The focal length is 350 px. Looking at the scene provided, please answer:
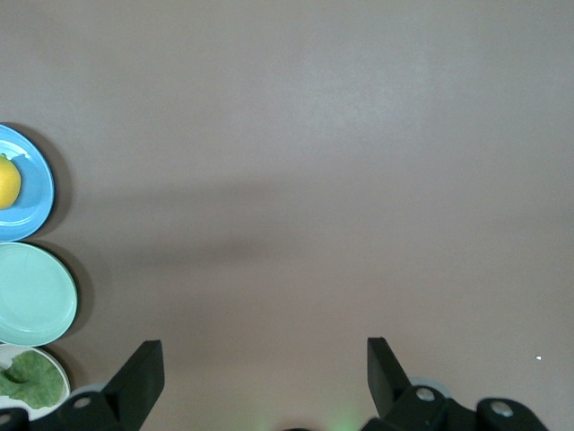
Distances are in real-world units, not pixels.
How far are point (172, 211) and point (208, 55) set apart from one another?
0.855 ft

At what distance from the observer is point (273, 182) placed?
58.5 centimetres

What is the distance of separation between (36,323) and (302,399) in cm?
51.8

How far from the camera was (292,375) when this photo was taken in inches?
26.47

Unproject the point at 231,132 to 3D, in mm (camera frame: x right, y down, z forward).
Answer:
(-94, -138, 566)

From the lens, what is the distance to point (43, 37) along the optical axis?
53.2 cm

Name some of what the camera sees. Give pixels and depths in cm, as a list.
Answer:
- lemon (7,183): 53.7 cm

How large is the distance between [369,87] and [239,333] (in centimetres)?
48.9

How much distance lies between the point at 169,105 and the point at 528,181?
611 millimetres

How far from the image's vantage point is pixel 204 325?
2.125 feet

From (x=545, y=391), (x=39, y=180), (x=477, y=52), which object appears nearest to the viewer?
(x=477, y=52)

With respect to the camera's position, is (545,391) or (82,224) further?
(545,391)

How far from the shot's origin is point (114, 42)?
534mm

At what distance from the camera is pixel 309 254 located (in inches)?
24.22

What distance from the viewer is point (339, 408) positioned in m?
0.688

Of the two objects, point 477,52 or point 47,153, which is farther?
point 47,153

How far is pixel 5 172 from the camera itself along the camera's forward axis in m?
0.533

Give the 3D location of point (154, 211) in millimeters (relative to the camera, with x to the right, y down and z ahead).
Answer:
(-232, -9, 597)
